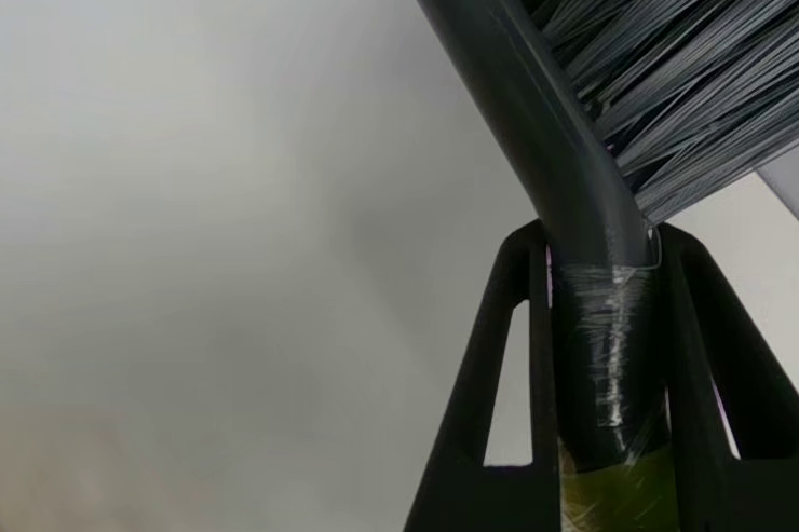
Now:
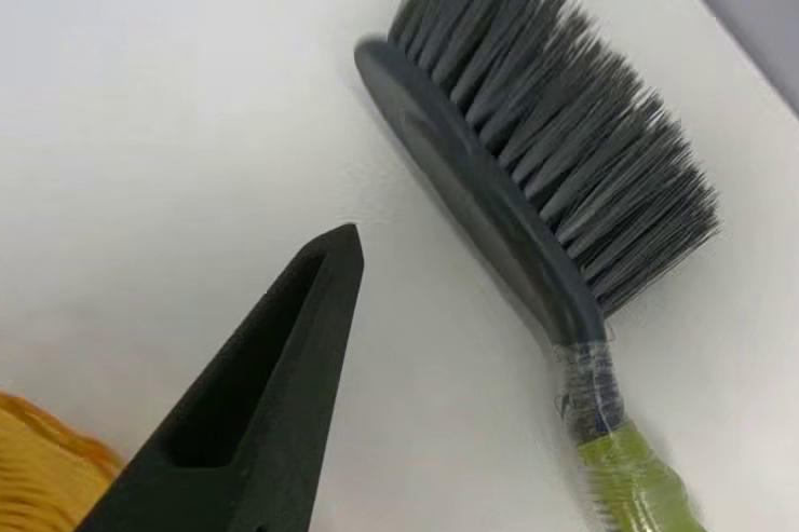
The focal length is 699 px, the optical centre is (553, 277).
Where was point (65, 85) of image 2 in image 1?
out of view
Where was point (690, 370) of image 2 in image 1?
hidden
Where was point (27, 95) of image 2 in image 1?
out of view
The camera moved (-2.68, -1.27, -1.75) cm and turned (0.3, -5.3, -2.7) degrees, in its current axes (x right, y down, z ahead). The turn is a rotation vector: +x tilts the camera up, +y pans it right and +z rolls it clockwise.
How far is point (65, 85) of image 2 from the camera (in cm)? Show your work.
Match in image 1: out of view, so can't triangulate
Depth by eye ≈ 26.6 cm
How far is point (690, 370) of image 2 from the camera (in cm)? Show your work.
Match in image 1: hidden, so can't triangulate
Depth by eye ≈ 27.7 cm
